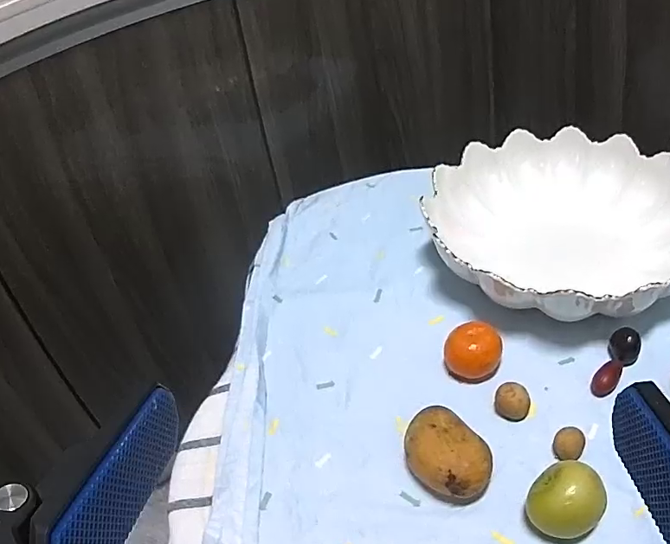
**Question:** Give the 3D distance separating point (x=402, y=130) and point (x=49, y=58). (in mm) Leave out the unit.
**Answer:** 535

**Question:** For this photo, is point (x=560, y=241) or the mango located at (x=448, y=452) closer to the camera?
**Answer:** mango located at (x=448, y=452)

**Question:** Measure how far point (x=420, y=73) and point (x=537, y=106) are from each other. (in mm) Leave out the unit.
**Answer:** 213

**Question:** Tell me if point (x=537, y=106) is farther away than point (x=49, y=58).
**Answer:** Yes.

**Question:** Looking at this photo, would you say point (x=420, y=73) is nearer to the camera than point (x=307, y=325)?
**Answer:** No.

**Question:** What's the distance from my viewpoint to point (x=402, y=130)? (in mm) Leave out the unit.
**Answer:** 819

